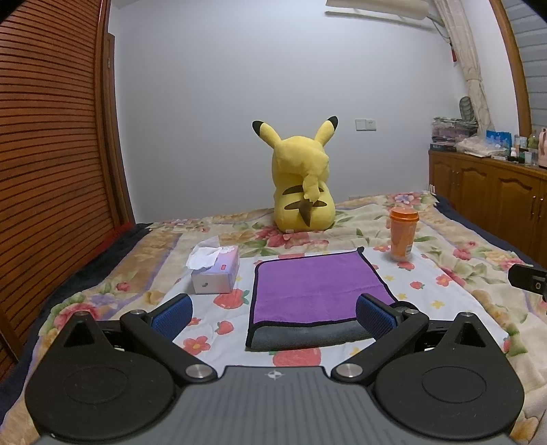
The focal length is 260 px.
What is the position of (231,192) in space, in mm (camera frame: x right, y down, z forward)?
(-352, -350, 1944)

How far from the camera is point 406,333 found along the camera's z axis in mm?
77

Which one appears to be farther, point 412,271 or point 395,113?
point 395,113

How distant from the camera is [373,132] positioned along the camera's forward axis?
70.62 inches

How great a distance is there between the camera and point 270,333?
1.328 ft

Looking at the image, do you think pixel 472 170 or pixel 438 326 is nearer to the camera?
pixel 438 326

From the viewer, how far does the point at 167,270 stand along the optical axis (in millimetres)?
719

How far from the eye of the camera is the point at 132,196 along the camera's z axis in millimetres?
1910

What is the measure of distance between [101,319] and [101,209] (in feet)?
1.938

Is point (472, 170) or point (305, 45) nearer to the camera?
point (472, 170)

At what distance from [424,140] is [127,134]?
249.9 centimetres

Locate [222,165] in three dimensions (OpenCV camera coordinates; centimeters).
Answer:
(-41.7, -55.3, 186.8)

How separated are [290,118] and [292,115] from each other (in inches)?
0.97

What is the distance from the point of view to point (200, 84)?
5.334 ft

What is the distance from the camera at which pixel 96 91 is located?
72.7 centimetres

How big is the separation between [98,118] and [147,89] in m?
1.124

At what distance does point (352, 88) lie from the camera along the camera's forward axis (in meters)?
1.670
